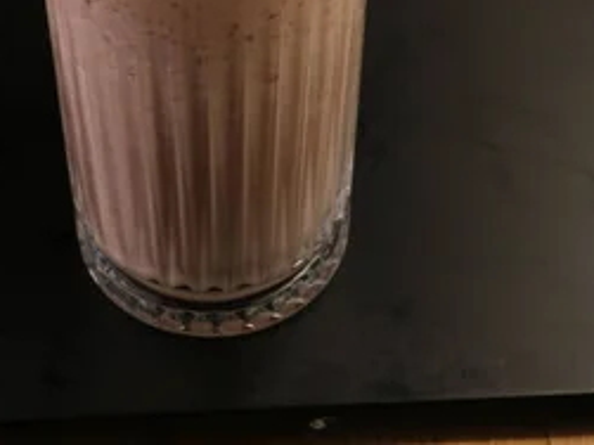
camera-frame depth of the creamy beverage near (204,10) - 54.7 centimeters
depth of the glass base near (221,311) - 62.8 centimeters
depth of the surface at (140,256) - 62.2 centimeters
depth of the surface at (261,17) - 55.2 centimeters
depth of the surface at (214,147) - 58.4 centimeters
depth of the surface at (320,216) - 62.6 centimeters
